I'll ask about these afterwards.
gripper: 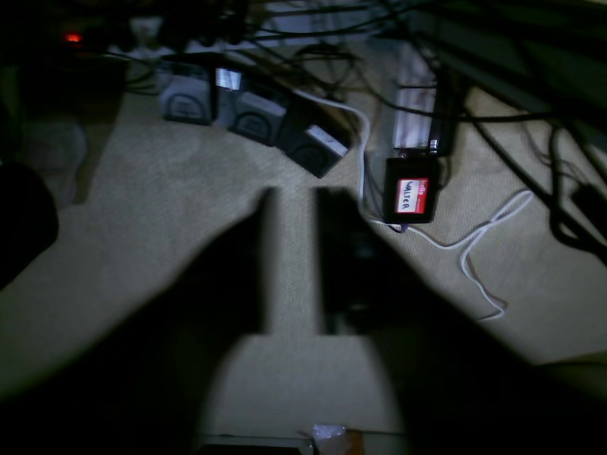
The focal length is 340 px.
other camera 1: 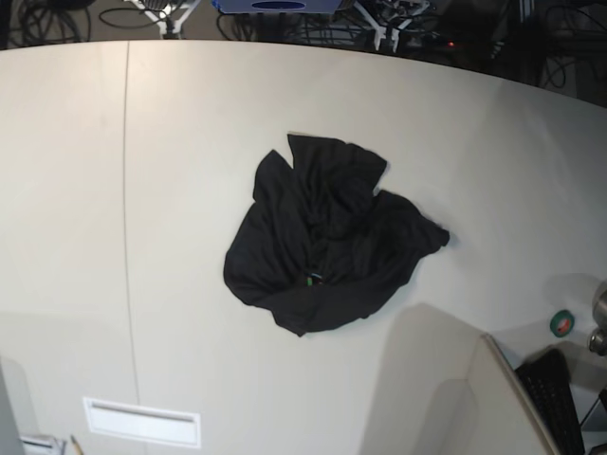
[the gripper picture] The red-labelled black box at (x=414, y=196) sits 630 millimeters from the camera.
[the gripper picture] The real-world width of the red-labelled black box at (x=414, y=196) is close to 98 millimeters.
